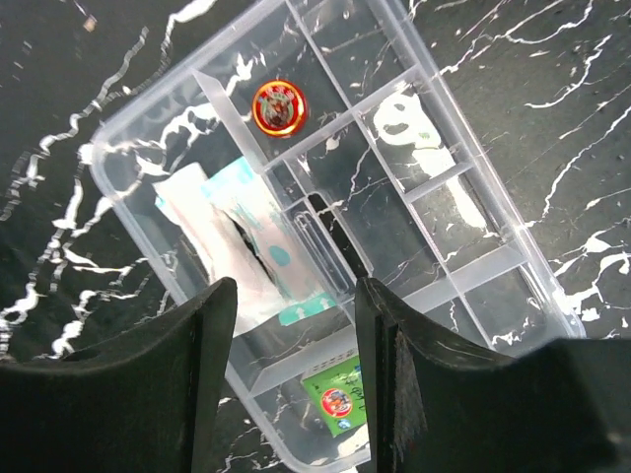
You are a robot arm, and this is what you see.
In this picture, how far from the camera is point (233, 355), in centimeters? Roughly 22.0 centimeters.
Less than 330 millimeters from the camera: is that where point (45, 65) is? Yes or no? Yes.
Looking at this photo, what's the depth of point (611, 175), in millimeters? Roughly 169 millimeters.
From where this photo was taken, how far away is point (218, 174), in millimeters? Roughly 187 millimeters.
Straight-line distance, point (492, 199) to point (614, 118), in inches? Roughly 2.3 inches.
